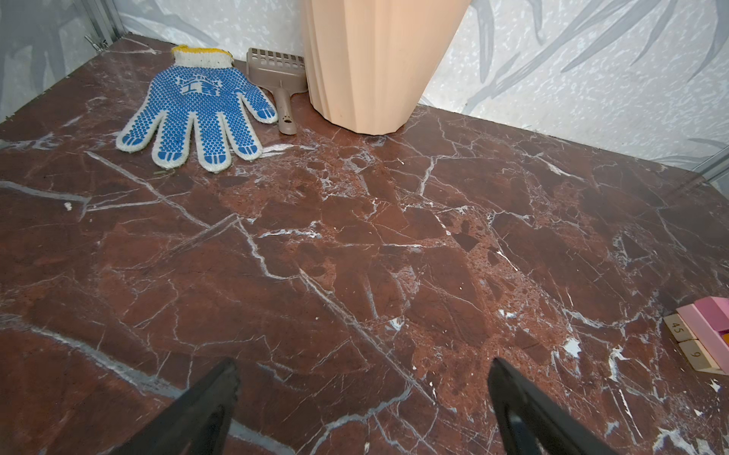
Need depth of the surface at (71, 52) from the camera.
From the lens, the surface at (71, 52) is about 35.2 cm away.
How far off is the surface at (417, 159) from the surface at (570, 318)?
The Euclidean distance from the surface at (570, 318) to the surface at (417, 159) measures 23.9 cm.
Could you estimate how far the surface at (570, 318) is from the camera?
Looking through the camera, the surface at (570, 318) is about 25.8 cm away.
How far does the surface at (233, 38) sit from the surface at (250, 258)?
Straight-line distance, the surface at (250, 258) to the surface at (233, 38): 37.9 cm.
